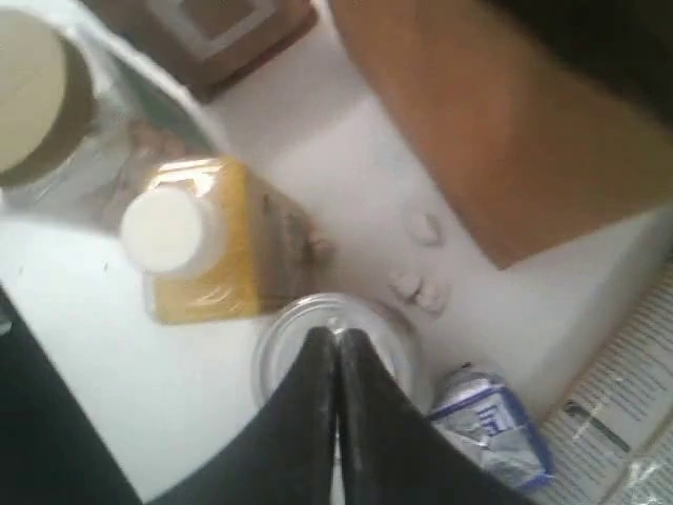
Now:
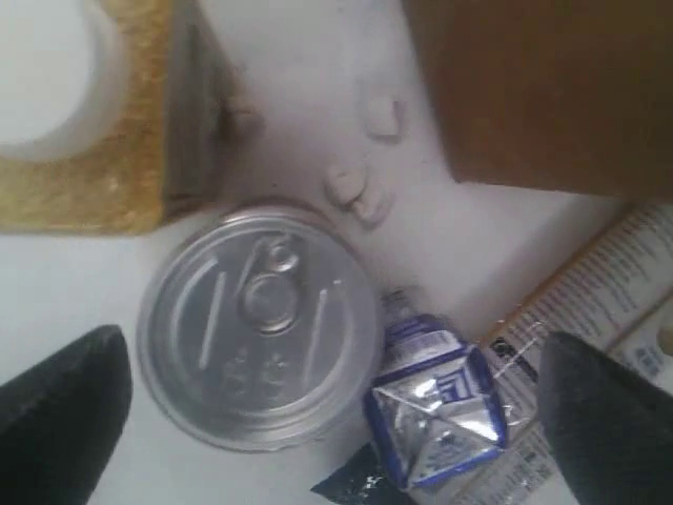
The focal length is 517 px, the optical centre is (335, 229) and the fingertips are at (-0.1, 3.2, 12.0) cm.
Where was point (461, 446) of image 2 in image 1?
[511, 473]
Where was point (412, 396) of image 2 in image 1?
[461, 429]
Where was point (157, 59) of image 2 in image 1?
[239, 218]
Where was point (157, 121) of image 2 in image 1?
[246, 252]
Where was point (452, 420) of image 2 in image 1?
[499, 450]
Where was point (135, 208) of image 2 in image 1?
[239, 301]
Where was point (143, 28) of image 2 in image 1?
[229, 204]
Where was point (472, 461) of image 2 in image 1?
[526, 485]
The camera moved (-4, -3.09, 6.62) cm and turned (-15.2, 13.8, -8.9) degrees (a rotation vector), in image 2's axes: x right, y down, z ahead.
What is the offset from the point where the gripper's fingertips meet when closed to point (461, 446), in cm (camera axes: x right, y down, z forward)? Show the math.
Same point in image 1: (511, 473)
Lens distortion: small
Corrected for the turn = (511, 473) rotated by (15.2, -13.8, 8.9) degrees = (347, 326)
Disparity in y = 326 - 446 = -120 px
Pixels from centre = 326 - 229 = 97 px
Depth = (focal length × move down - pixels from centre × move ahead) / disparity = (517 × (-3.09) - 97 × 6.62) / (-120) = (-1597.53 - 642.14) / (-120) = -2239.67 / (-120) = 18.7 cm
Right of the camera = (x - centre x) × depth / focal length = (461 - 335) × 18.7 / 517 = 4.6 cm
Down from the camera = (y - centre y) × depth / focal length = (446 - 229) × 18.7 / 517 = 7.8 cm
Offset = (right, down, depth) - fingertips = (4.6, 7.8, 18.7) - (-0.1, 3.2, 12.0) = (4.7, 4.6, 6.7) cm
Between the fingers? no
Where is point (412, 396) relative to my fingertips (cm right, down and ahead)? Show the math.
Same point in image 1: (461, 429)
Lens distortion: small
Corrected for the turn = (461, 429) rotated by (15.2, -13.8, 8.9) degrees = (311, 286)
Disparity in y = 286 - 396 = -110 px
Pixels from centre = 286 - 229 = 57 px
Depth = (focal length × move down - pixels from centre × move ahead) / disparity = (517 × (-3.09) - 57 × 6.62) / (-110) = (-1597.53 - 377.34) / (-110) = -1974.87 / (-110) = 18.0 cm
Right of the camera = (x - centre x) × depth / focal length = (412 - 335) × 18.0 / 517 = 2.7 cm
Down from the camera = (y - centre y) × depth / focal length = (396 - 229) × 18.0 / 517 = 5.8 cm
Offset = (right, down, depth) - fingertips = (2.7, 5.8, 18.0) - (-0.1, 3.2, 12.0) = (2.8, 2.6, 6.0) cm
Between the fingers? no
